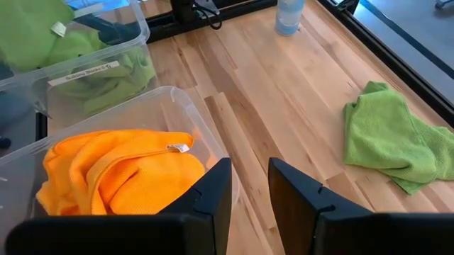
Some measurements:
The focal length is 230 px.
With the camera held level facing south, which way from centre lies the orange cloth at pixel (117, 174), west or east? East.
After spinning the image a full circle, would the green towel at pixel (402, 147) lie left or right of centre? Right.
